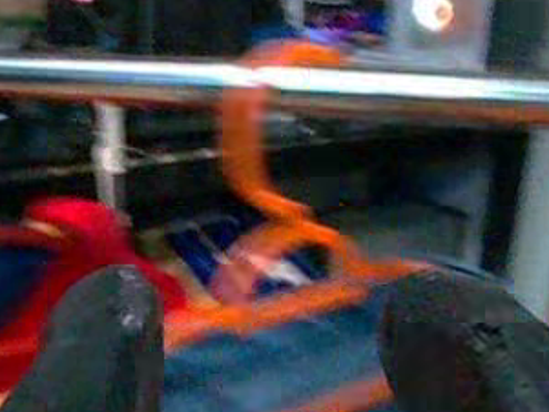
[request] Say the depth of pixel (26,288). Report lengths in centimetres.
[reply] 43cm
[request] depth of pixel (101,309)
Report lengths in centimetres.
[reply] 8cm
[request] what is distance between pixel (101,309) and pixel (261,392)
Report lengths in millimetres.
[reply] 290mm
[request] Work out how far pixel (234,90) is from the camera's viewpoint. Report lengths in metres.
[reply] 0.31m
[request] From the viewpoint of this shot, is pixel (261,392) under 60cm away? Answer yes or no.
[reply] Yes
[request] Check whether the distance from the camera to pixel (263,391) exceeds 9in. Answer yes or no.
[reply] Yes
